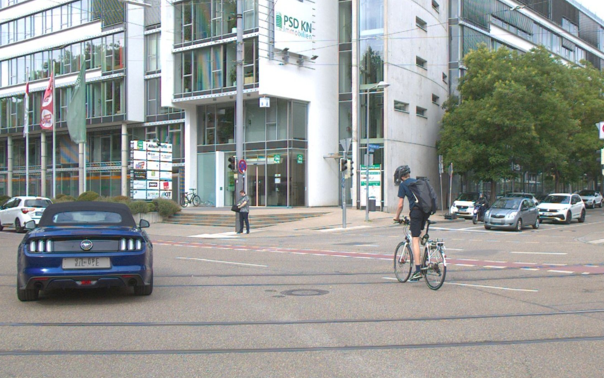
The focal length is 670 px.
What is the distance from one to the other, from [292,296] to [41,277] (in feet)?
11.6

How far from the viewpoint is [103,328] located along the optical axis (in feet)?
25.3

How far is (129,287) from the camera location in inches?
356

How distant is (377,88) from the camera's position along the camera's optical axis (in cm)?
4078

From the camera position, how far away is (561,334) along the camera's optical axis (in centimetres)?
718

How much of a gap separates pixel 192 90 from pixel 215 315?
3670 cm

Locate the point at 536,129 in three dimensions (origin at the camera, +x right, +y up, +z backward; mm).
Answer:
(14534, 3511, -41484)

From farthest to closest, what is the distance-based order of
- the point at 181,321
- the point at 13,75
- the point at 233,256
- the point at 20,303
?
1. the point at 13,75
2. the point at 233,256
3. the point at 20,303
4. the point at 181,321

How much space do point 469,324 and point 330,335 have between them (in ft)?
5.58

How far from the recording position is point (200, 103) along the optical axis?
1791 inches

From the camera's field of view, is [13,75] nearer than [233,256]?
No

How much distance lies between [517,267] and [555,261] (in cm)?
213

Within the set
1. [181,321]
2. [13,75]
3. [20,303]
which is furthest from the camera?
[13,75]

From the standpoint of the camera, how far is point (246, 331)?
742 cm

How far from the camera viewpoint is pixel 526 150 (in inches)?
1664

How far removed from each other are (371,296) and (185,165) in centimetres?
3759

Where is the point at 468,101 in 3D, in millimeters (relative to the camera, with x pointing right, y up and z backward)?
(10244, 5156, -41311)

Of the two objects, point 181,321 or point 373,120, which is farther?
point 373,120

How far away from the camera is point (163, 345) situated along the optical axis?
22.6 ft

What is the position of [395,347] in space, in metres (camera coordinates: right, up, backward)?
(0.93, -1.50, -6.66)

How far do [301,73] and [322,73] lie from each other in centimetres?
220

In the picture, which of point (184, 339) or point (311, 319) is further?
point (311, 319)

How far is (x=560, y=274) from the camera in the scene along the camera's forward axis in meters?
12.7
